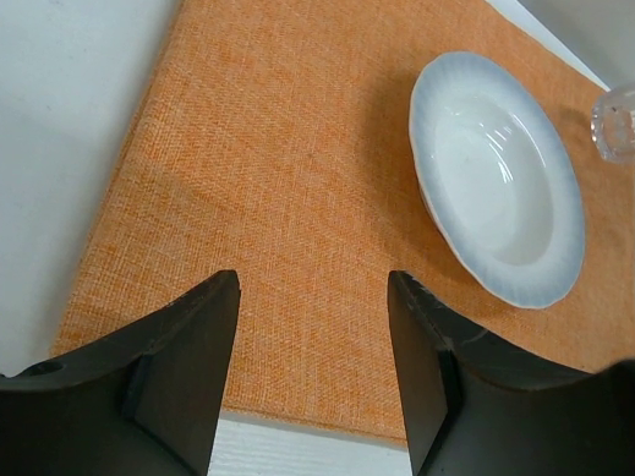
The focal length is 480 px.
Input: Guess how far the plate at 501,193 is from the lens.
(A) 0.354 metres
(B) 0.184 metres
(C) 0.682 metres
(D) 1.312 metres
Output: (A)
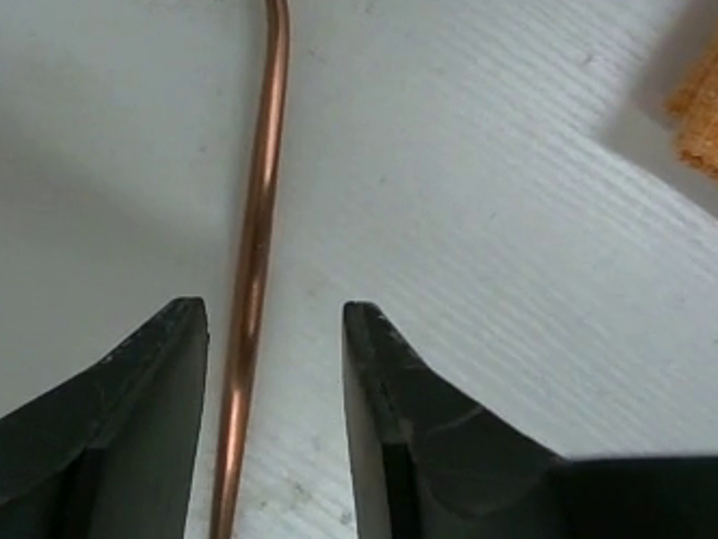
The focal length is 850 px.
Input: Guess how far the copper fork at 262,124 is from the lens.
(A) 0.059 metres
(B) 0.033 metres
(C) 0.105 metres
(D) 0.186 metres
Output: (D)
